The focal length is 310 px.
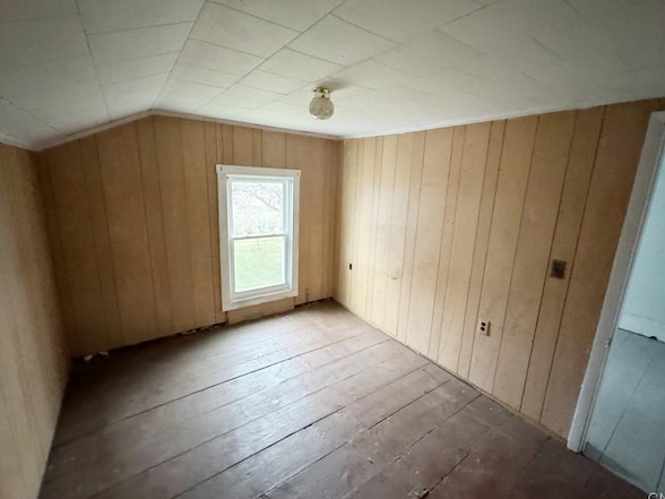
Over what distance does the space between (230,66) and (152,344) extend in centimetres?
264

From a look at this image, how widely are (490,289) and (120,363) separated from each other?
3.10 meters

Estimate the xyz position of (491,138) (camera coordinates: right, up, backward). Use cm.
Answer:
(115, 81, -219)

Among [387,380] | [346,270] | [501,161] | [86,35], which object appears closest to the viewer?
[86,35]

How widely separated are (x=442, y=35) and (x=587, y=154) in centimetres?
133

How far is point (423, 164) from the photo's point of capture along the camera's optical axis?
8.85 ft

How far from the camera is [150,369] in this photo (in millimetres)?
2599

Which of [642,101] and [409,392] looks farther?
[409,392]

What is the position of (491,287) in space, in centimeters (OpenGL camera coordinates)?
(120, -29, -231)

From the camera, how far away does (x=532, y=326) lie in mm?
2100

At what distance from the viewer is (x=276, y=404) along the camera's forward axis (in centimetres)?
225

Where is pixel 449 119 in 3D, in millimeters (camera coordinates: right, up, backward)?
(893, 994, -2300)

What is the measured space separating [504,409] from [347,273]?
6.91ft

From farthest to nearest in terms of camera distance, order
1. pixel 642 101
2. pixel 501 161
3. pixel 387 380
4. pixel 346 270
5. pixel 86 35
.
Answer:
pixel 346 270
pixel 387 380
pixel 501 161
pixel 642 101
pixel 86 35

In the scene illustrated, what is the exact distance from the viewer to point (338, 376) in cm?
260

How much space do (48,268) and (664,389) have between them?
4917 millimetres

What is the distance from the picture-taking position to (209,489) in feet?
5.39

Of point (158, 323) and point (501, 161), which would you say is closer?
point (501, 161)

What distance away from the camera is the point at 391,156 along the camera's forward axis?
300 centimetres

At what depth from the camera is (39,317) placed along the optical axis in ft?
6.35

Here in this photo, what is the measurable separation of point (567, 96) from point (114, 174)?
3201 millimetres

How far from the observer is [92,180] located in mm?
2456

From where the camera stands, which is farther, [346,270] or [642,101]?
[346,270]
